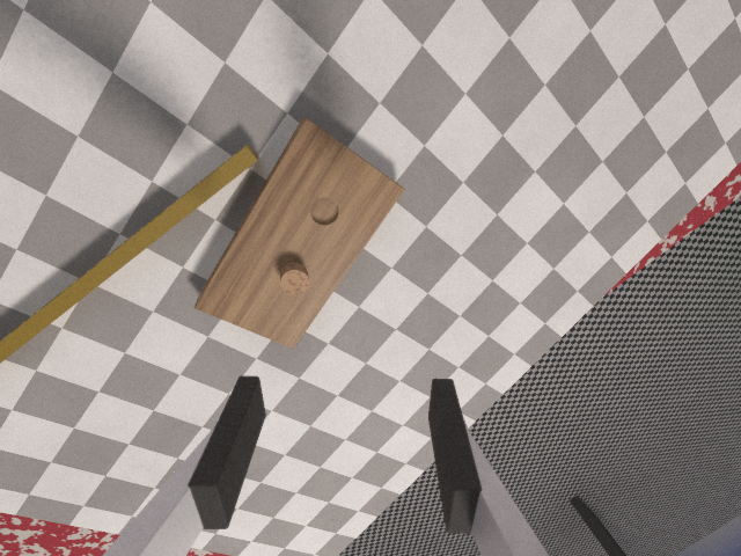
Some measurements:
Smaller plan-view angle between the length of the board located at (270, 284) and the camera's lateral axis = 54 deg
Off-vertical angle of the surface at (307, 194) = 90 deg
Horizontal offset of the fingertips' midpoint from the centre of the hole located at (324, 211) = 0.04 m
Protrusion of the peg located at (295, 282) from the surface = 0.01 m
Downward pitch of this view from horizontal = 61 deg
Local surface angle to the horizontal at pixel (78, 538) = 0 deg
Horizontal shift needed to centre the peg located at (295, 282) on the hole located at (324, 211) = 0.04 m
